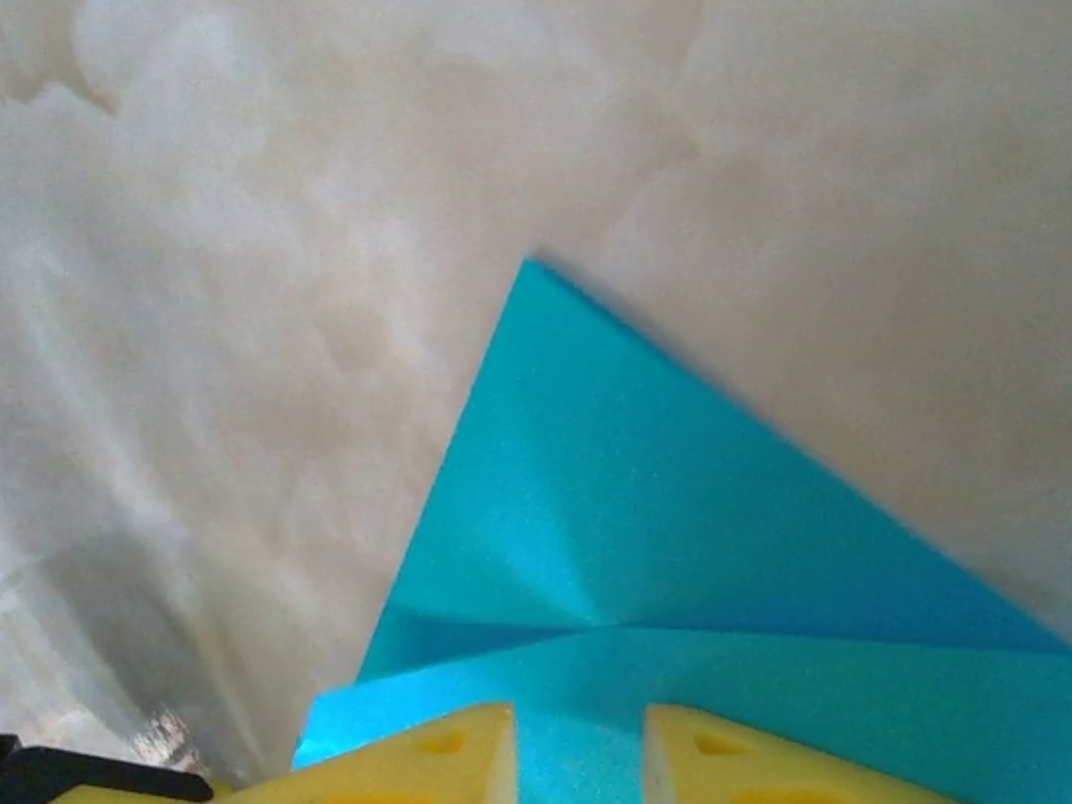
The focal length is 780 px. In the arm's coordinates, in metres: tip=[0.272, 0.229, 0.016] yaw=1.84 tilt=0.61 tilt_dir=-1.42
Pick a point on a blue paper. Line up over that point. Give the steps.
Blue paper: pixel (626, 548)
Going straight down, the gripper lands at: (591, 735)
Gap right in the picture ≈ 0.003 m
Gap up in the picture ≈ 0.026 m
Picture right, in the arm's axes = (cos(yaw), sin(yaw)) = (cos(1.84), sin(1.84)) = (-0.266, 0.964)
Picture up, in the arm's axes = (-sin(yaw), cos(yaw)) = (-0.964, -0.266)
Move = gap right × picture right + gap up × picture up = 0.003 × (-0.266, 0.964) + 0.026 × (-0.964, -0.266) = (-0.026, -0.004) m
New position = tip + move = (0.272, 0.229) + (-0.026, -0.004) = (0.246, 0.225) m
Distance to move = √((-0.026)² + (-0.004)²) = 0.026 m
Already lined up (within 0.02 m)? 0.026 ≥ 0.02, so no
